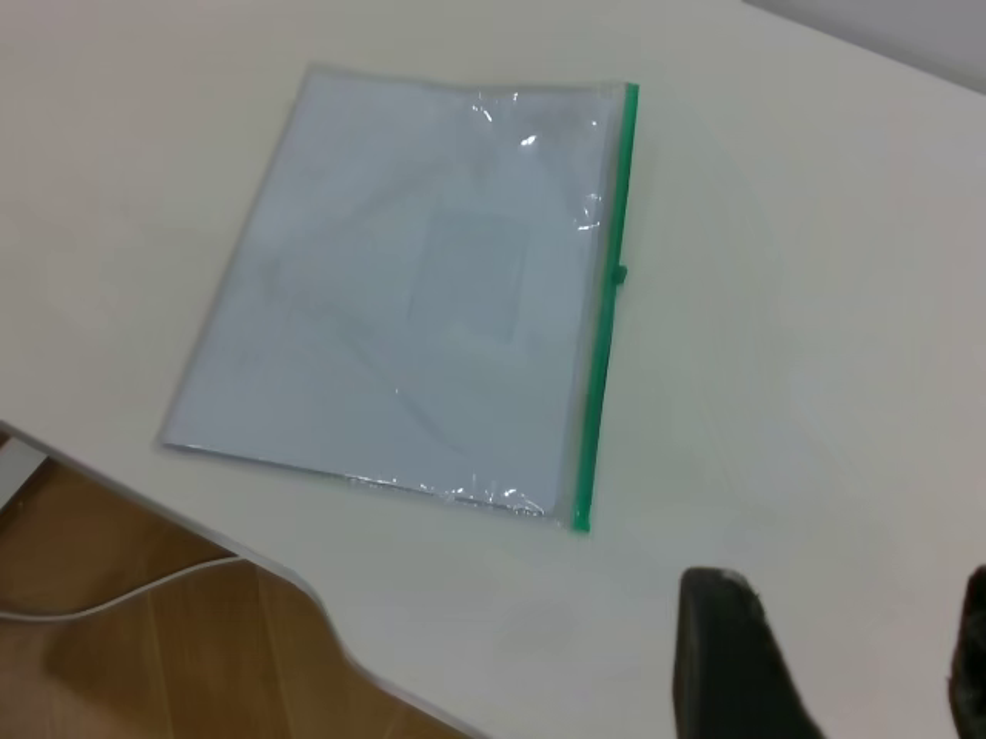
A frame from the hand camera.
Please tell me the depth of the bag seen at [418, 294] as seen from the camera. Give it in cm. A rough figure will do.
About 57 cm
the bag seen at [418, 294] how wide
Give it in cm. A rough figure will do.
About 23 cm
